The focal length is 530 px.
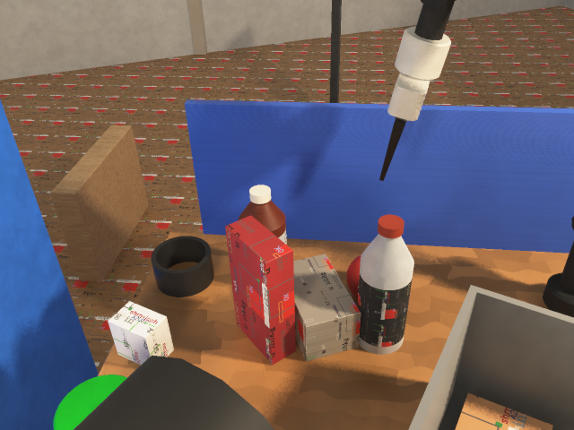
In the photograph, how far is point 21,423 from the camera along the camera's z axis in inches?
36.96

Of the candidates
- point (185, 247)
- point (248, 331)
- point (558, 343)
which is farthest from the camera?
point (185, 247)

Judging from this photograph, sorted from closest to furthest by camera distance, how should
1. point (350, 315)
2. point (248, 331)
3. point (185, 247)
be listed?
point (350, 315), point (248, 331), point (185, 247)

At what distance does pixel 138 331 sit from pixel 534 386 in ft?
1.53

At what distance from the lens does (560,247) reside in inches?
43.67

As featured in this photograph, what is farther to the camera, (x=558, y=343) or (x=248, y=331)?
(x=248, y=331)

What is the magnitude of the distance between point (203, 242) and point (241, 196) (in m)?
0.31

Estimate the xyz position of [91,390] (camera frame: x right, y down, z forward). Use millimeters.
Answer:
(-190, 171, 516)

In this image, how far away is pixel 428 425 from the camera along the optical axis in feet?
1.58

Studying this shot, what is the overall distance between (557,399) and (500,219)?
567mm

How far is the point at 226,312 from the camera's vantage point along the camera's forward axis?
2.548 ft

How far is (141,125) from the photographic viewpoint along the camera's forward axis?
108.34 inches

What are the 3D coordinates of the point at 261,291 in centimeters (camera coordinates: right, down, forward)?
(-3.1, 9.2, 63.5)

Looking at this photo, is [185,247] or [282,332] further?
[185,247]

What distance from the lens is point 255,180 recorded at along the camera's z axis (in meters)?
1.11

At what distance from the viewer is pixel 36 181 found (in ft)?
7.60

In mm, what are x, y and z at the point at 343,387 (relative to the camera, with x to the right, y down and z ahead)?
(70, 216, 664)

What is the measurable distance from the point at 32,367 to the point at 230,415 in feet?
2.93

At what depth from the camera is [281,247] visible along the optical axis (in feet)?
2.02

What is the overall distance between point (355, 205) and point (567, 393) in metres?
0.61

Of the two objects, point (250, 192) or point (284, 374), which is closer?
point (284, 374)

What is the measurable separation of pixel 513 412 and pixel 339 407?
19.5 centimetres

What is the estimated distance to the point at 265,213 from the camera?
0.75 meters
